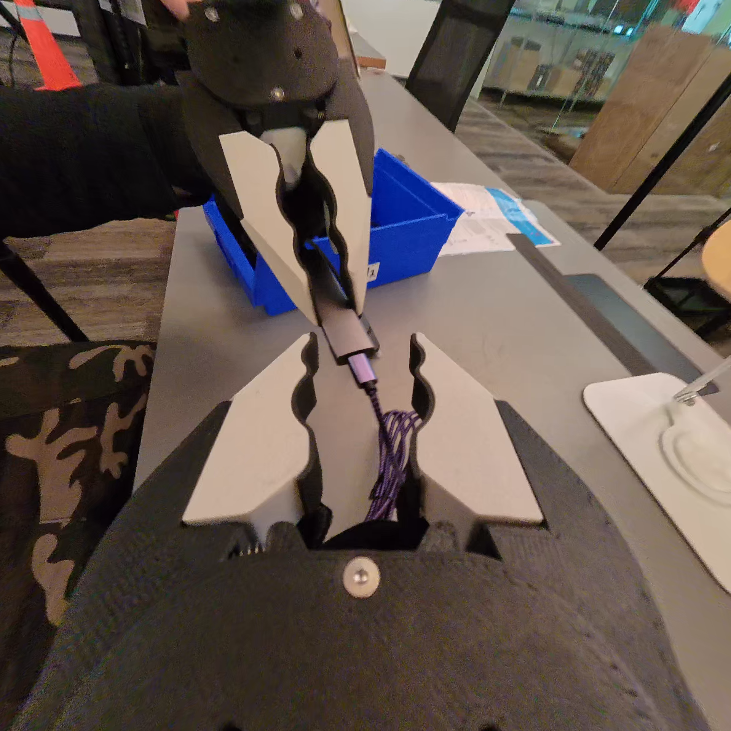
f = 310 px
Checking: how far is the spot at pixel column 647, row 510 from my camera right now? Roughly 11.7 in
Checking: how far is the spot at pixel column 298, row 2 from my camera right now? Roughly 6.1 in
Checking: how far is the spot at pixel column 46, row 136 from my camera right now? Roughly 8.4 in
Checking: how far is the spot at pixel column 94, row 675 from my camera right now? Roughly 1.6 in
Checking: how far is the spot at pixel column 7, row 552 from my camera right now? Roughly 9.1 in
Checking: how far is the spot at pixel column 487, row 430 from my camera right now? Roughly 3.2 in
